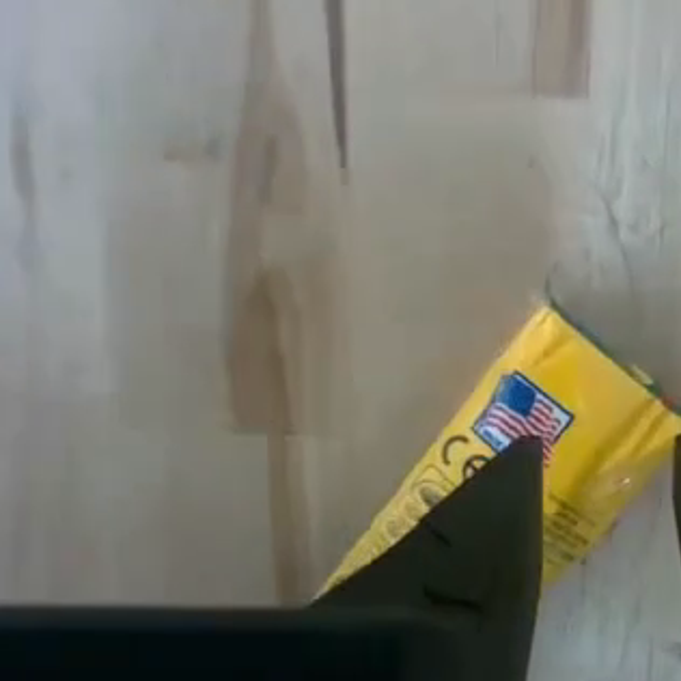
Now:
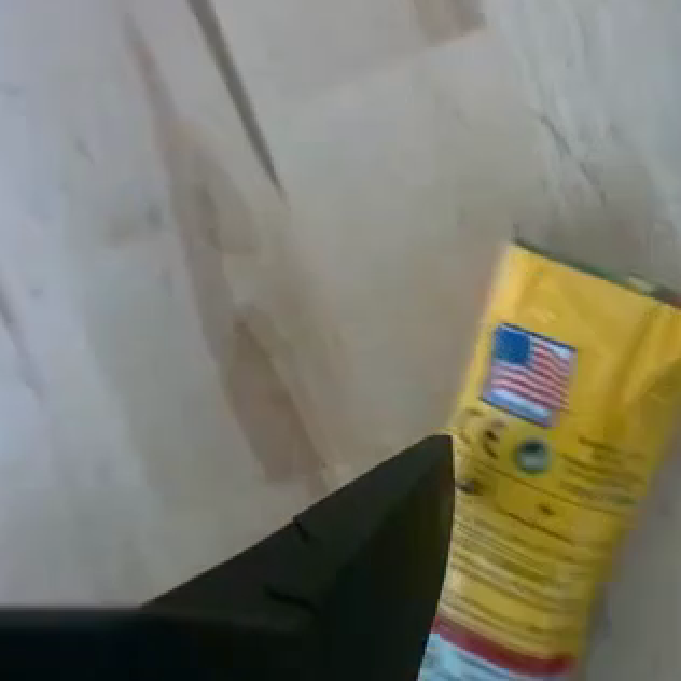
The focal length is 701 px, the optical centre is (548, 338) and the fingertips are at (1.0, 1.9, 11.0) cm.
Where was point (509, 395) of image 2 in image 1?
[500, 435]
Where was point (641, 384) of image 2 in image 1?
[613, 463]
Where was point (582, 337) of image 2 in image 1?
[581, 407]
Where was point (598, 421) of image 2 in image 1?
[568, 483]
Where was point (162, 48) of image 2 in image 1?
out of view
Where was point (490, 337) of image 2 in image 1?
[499, 379]
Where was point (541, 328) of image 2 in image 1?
[549, 388]
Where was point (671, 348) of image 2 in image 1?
[649, 440]
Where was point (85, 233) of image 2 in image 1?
[137, 140]
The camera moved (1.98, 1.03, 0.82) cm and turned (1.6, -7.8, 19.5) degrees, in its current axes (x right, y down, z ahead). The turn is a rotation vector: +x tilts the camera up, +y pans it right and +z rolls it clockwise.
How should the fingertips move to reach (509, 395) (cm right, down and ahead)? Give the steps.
Match in image 1: (500, 435)
Lens distortion: small
Without the rotation = (500, 435) rotated by (-1.6, 7.8, -19.5) degrees = (633, 449)
Parallax in x = 633 − 509 = 124 px
Pixels from centre = 633 − 548 = 85 px
Depth = (focal length × move right − pixels from centre × move ahead) / parallax = (701 × 1.98 − 85 × 0.82) / 124 = (1387.98 − 69.7) / 124 = 1318.28 / 124 = 10.6 cm
Right of the camera = (x − centre x) × depth / focal length = (509 − 548) × 10.6 / 701 = -0.6 cm
Down from the camera = (y − centre y) × depth / focal length = (395 − 338) × 10.6 / 701 = 0.9 cm
Offset = (right, down, depth) − fingertips = (-0.6, 0.9, 10.6) − (1.0, 1.9, 11.0) = (-1.6, -1.0, -0.4) cm
Between the fingers? maybe
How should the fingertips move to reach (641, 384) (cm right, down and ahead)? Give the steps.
Match in image 1: (613, 463)
Lens distortion: small
Without the rotation = (613, 463) rotated by (-1.6, 7.8, -19.5) degrees = (753, 440)
Parallax in x = 753 − 641 = 112 px
Pixels from centre = 753 − 548 = 205 px
Depth = (focal length × move right − pixels from centre × move ahead) / parallax = (701 × 1.98 − 205 × 0.82) / 112 = (1387.98 − 168.1) / 112 = 1219.88 / 112 = 10.9 cm
Right of the camera = (x − centre x) × depth / focal length = (641 − 548) × 10.9 / 701 = 1.4 cm
Down from the camera = (y − centre y) × depth / focal length = (384 − 338) × 10.9 / 701 = 0.7 cm
Offset = (right, down, depth) − fingertips = (1.4, 0.7, 10.9) − (1.0, 1.9, 11.0) = (0.4, -1.2, -0.1) cm
Between the fingers? maybe
